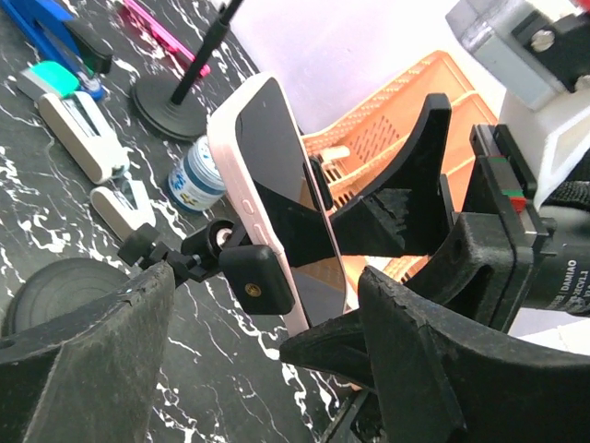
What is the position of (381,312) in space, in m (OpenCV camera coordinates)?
(0.025, 0.027, 0.119)

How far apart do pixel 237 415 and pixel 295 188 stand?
27.7 centimetres

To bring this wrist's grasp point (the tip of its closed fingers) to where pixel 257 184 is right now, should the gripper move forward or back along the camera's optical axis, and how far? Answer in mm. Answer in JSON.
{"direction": "forward", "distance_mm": 26}

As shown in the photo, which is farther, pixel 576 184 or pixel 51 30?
pixel 51 30

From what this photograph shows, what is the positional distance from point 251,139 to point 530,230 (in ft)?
0.372

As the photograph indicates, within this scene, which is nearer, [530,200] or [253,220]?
[530,200]

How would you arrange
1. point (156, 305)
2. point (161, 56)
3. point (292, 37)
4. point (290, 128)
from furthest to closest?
point (292, 37), point (161, 56), point (290, 128), point (156, 305)

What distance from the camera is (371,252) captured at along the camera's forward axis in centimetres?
25.7

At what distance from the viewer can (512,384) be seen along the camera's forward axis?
0.184 feet

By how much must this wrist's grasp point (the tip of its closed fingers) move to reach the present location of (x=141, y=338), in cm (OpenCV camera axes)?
(-3.1, 1.3, -4.1)

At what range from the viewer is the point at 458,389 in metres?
0.071

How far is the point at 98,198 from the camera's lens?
381 millimetres

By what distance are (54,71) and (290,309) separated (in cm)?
40.3

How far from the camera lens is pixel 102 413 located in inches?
3.25

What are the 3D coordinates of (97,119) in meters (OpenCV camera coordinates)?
(-0.211, -0.109, 0.412)

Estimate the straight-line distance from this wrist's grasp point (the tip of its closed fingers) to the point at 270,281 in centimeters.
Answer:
2.3

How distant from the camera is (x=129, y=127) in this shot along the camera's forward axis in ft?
1.568

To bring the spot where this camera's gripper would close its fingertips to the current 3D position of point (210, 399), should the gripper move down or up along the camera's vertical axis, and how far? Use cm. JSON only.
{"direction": "down", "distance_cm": 15.1}

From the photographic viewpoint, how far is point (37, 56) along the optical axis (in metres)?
0.436

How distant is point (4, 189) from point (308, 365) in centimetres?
31.7

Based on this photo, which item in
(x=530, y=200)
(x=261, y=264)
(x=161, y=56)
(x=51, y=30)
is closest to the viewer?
(x=530, y=200)

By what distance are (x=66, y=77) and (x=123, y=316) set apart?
0.431 meters

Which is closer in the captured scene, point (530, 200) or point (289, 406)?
point (530, 200)

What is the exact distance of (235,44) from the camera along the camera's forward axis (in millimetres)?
777

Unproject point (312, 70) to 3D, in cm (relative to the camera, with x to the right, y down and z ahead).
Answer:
(3.4, -29.0, 77.2)

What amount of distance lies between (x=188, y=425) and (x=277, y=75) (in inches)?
26.39

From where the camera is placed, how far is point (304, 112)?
2.634 feet
